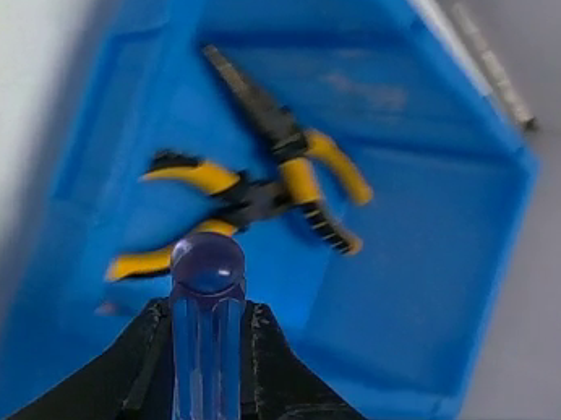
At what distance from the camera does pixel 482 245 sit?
0.372 metres

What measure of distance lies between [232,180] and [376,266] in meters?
0.129

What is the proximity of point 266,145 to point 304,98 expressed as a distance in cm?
3.1

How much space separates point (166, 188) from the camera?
30.3 centimetres

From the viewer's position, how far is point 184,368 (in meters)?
0.135

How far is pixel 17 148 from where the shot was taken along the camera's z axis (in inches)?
9.57

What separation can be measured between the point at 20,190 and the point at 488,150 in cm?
24.0

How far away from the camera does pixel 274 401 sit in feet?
0.281

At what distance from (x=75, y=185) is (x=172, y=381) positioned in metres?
0.134

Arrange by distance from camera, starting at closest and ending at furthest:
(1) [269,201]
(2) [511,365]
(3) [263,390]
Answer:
(3) [263,390], (1) [269,201], (2) [511,365]

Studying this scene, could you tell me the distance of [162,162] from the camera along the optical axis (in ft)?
0.924

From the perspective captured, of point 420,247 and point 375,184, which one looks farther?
point 375,184

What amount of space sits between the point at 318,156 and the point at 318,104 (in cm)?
4.0

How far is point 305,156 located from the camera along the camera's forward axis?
36.9cm

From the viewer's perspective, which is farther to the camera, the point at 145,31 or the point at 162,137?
the point at 162,137

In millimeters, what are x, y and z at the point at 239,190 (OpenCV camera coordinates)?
(-21, -10, 326)

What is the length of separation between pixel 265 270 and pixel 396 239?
8.8 centimetres

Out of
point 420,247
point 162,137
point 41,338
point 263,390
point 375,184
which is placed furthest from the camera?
point 375,184

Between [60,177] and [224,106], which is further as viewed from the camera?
[224,106]

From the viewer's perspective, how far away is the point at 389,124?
14.13 inches

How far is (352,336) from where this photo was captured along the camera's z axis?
400mm

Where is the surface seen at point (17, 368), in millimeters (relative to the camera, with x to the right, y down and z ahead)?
(-97, 59, 225)

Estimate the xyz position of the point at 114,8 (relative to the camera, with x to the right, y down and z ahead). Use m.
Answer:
(-0.070, -0.084, 0.267)
